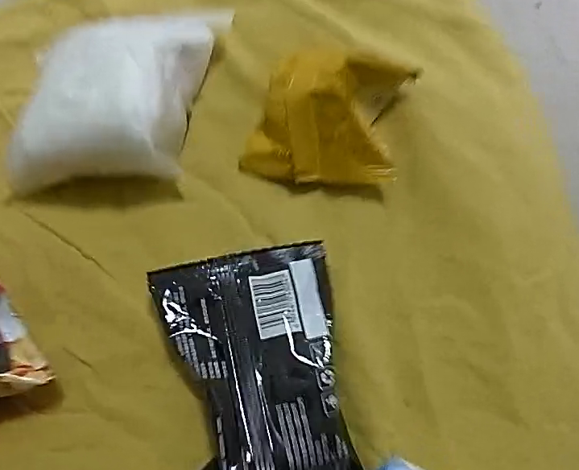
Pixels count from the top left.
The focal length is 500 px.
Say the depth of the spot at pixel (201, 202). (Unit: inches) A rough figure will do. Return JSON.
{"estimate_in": 10}
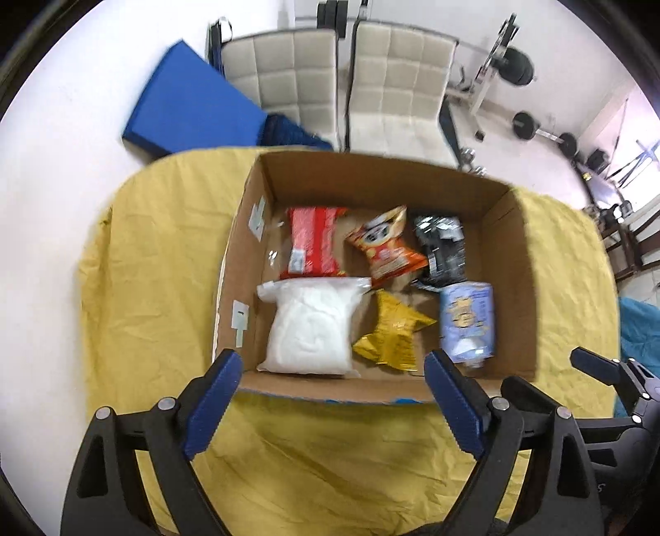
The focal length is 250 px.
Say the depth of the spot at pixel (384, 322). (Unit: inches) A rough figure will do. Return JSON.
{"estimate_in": 11}
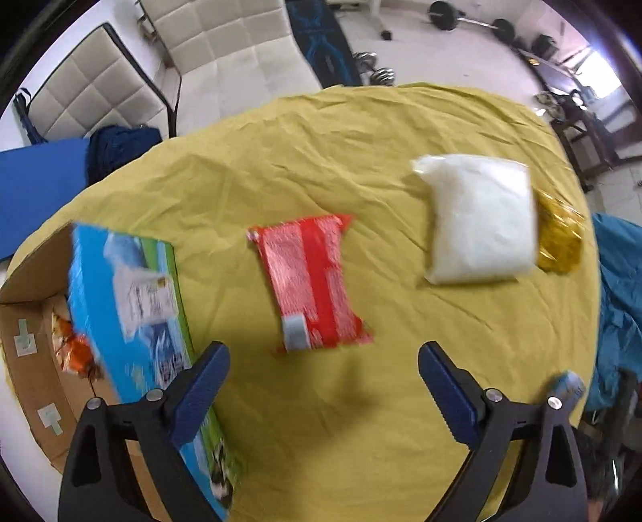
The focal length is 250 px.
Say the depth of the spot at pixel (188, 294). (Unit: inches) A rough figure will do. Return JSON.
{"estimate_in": 7}
